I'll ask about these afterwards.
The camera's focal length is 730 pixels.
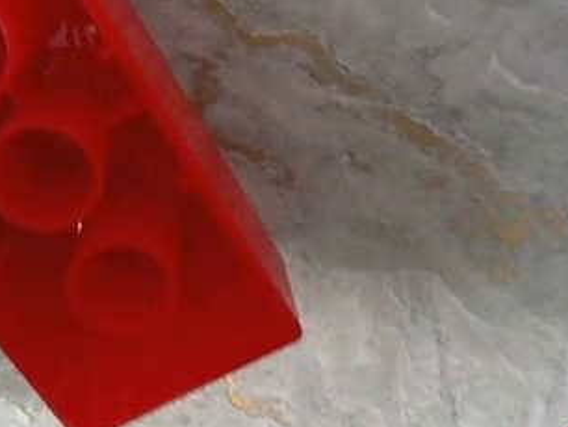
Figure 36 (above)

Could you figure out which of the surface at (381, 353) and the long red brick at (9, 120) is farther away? the surface at (381, 353)
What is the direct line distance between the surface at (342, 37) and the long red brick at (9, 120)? 1.8 in
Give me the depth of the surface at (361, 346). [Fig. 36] 4.6 in
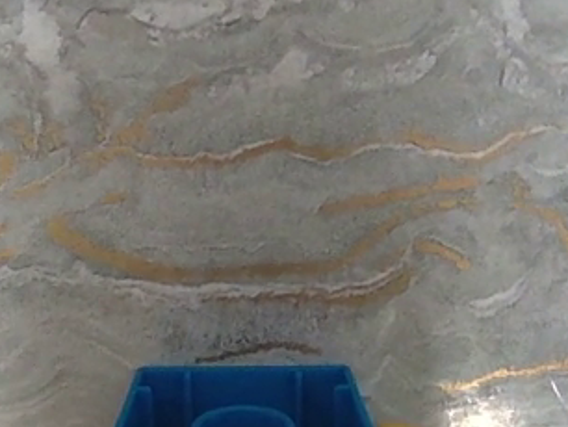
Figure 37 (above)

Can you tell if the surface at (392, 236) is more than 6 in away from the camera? no
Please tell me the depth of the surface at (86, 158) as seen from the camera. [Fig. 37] 4.0 in
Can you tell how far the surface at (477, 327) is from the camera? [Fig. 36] 4.7 in
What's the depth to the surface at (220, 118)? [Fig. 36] 3.9 in
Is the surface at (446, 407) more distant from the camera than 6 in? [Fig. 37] no
